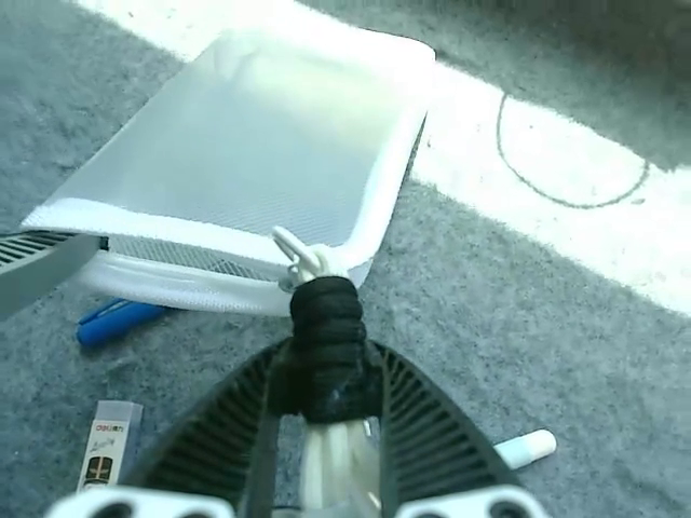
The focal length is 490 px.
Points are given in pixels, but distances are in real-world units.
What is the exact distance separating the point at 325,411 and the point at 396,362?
0.020 meters

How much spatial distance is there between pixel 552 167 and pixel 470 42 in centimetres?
10.8

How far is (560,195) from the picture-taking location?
288mm

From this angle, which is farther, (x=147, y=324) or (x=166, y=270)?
(x=147, y=324)

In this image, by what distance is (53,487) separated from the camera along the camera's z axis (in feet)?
0.712

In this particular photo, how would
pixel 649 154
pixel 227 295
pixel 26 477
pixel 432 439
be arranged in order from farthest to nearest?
pixel 649 154, pixel 26 477, pixel 227 295, pixel 432 439

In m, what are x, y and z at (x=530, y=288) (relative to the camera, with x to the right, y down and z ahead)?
(0.094, 0.016, 0.264)

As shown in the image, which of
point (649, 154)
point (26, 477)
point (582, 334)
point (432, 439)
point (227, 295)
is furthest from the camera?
point (649, 154)

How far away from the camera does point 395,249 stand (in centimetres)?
27.0

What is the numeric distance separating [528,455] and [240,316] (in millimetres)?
153

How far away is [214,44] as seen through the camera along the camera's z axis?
317 millimetres

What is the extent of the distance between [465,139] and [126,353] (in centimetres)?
22.6

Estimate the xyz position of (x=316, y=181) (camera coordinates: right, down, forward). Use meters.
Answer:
(-0.023, -0.044, 0.271)

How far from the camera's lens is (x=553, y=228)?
27.9cm

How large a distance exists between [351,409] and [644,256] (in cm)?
23.4

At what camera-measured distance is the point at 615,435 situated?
23.5 centimetres

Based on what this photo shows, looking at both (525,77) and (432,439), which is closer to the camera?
(432,439)

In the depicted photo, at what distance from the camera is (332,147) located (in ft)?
0.937

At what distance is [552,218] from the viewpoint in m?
0.282

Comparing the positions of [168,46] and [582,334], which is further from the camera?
[168,46]

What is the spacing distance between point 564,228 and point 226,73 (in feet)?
0.734

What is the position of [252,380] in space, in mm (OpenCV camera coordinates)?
(-24, 27, 109)

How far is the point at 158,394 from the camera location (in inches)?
9.23
